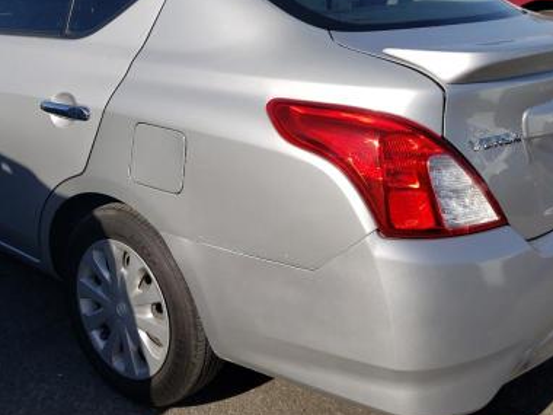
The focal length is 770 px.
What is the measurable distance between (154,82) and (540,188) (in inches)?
45.0

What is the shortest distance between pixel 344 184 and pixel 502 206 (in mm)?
423

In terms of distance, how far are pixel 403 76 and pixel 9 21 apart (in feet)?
5.64

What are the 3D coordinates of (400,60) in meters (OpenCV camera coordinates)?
(0.32, -0.38, 2.00)

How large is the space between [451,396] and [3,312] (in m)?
2.06

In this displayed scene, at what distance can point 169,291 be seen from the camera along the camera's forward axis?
235 cm

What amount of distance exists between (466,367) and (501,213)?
40 centimetres

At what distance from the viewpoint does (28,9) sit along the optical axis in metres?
2.86

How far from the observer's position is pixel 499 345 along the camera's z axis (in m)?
2.05

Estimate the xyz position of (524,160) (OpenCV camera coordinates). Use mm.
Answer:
(648, -124, 2076)

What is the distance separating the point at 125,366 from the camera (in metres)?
2.64

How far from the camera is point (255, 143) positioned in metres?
2.04

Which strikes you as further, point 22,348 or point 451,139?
point 22,348

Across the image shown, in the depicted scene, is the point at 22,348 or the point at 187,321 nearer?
the point at 187,321

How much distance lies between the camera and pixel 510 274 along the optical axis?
201 centimetres

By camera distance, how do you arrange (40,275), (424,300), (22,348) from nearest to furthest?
1. (424,300)
2. (22,348)
3. (40,275)

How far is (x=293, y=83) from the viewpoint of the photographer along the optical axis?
2035 millimetres

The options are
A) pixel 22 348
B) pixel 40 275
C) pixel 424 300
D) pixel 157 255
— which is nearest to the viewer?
pixel 424 300

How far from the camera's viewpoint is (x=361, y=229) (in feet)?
6.30

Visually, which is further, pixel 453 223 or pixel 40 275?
pixel 40 275

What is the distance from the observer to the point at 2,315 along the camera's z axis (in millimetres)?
3268

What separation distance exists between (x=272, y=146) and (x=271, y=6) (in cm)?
50

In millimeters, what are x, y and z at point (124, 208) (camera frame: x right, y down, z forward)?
(-491, 5, 2449)
